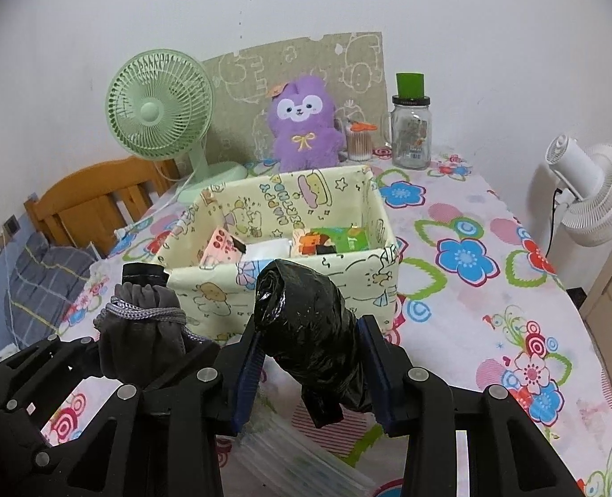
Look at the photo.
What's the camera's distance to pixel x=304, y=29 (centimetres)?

It's roughly 44.7 cm from the lens.

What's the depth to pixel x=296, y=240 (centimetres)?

Roughly 25.3 cm.

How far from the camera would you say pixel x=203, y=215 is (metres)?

Somewhere near 0.290 m.

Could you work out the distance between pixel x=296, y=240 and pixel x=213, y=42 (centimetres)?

Around 55.3 cm, point to point.

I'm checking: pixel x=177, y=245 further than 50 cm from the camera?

no

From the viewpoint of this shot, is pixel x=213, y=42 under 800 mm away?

yes

